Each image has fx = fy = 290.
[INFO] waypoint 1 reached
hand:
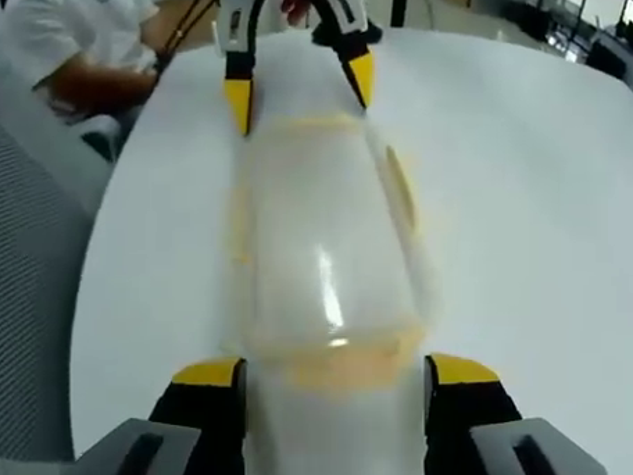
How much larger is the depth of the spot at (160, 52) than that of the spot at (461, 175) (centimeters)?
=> 39.3 centimetres
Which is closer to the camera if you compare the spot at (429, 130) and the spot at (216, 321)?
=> The spot at (216, 321)
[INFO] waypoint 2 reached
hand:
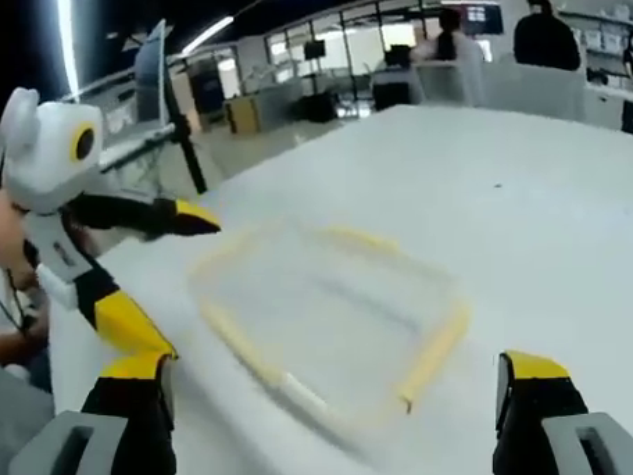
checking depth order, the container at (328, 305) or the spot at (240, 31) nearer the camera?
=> The container at (328, 305)
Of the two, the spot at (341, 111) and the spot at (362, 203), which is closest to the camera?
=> The spot at (362, 203)
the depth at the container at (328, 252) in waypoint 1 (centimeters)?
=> 17.9 centimetres
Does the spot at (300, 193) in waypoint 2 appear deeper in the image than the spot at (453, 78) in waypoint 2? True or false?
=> False
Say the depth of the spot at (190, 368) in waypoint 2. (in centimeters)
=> 21.7 centimetres
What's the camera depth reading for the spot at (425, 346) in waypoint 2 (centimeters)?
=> 19.5 centimetres
